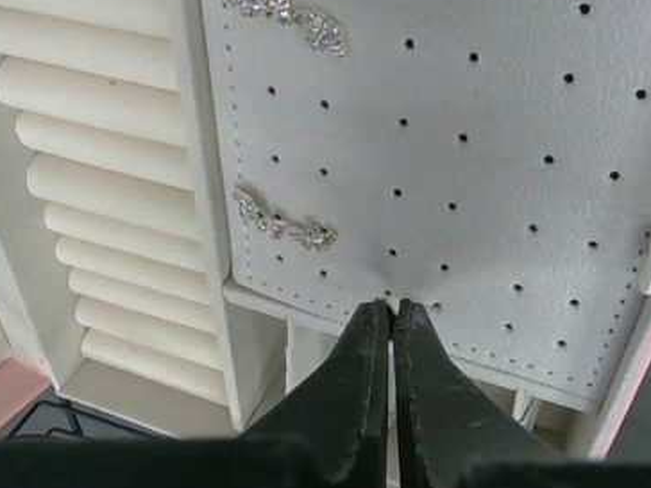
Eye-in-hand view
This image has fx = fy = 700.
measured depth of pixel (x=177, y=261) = 20 centimeters
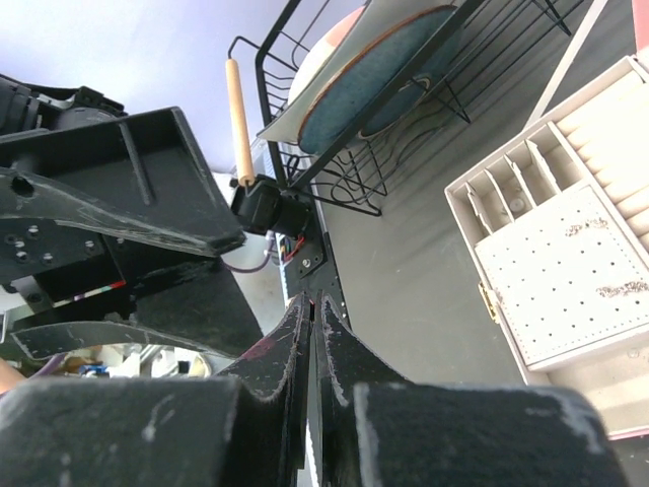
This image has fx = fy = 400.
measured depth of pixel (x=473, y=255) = 34 centimeters
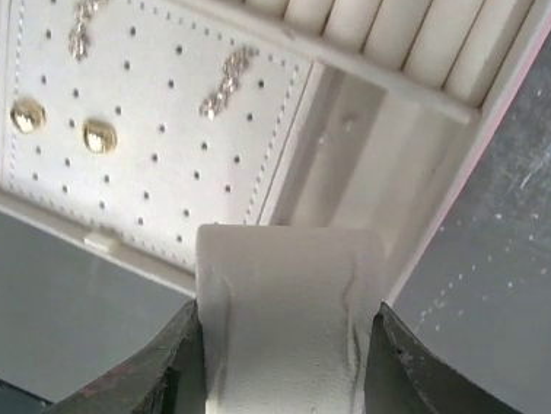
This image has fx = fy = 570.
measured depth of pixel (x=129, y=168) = 21 centimeters
